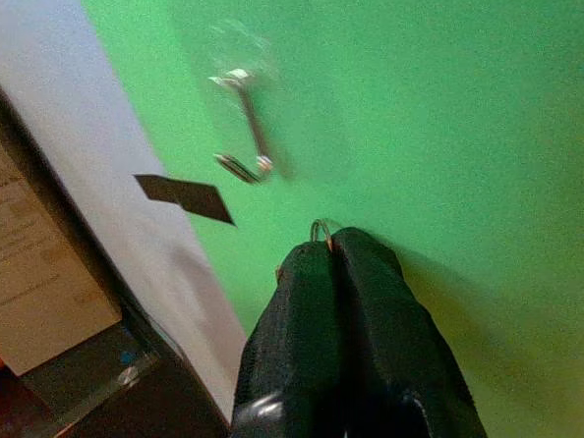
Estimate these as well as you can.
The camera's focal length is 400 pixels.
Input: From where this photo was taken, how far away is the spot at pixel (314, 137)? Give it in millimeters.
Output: It's about 94 mm away.
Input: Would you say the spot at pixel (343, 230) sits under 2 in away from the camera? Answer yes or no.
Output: No
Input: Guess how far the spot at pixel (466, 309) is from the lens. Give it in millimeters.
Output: About 88 mm.
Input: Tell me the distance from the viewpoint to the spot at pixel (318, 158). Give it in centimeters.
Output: The depth is 9.7 cm.
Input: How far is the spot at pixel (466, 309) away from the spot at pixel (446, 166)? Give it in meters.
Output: About 0.035 m, straight-line.
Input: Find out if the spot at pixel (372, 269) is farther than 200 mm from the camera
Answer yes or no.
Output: No
